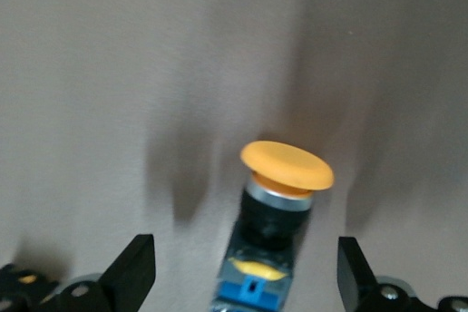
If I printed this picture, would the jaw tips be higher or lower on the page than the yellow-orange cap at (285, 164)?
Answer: Lower.
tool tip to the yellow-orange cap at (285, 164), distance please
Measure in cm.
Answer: 5.4 cm.
